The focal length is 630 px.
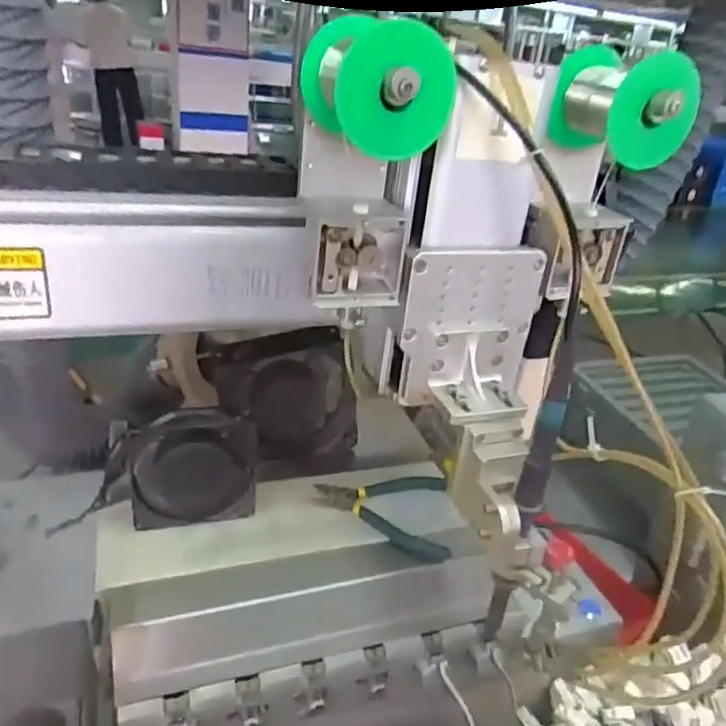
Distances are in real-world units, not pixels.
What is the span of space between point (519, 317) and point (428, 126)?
0.568 feet

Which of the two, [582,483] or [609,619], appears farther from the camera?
[582,483]

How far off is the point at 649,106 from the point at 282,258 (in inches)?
10.35

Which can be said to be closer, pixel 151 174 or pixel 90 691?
pixel 90 691

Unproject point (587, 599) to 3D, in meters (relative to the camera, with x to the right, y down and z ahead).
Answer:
(0.217, 0.229, 0.607)

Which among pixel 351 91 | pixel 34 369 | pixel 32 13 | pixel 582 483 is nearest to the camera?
pixel 351 91

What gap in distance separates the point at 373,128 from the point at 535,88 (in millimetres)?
128

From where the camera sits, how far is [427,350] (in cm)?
44.6

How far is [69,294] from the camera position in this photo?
43.1 centimetres

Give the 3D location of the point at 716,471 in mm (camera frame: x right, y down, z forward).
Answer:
(374, 115, 662)

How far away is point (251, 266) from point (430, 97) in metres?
0.186

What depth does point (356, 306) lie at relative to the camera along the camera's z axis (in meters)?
0.418

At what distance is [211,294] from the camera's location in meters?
0.460

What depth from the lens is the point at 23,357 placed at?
647 millimetres

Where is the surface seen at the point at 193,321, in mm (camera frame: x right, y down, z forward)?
(-124, -30, 461)

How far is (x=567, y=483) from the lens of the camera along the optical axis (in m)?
1.042

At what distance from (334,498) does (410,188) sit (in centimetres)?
26.2

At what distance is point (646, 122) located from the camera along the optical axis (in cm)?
39.6

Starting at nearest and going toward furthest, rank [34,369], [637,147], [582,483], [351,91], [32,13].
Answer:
[351,91] → [637,147] → [32,13] → [34,369] → [582,483]

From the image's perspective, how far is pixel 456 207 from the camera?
42.1cm

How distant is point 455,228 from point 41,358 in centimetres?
46.9

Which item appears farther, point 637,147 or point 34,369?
point 34,369

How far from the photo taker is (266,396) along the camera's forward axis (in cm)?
59.7
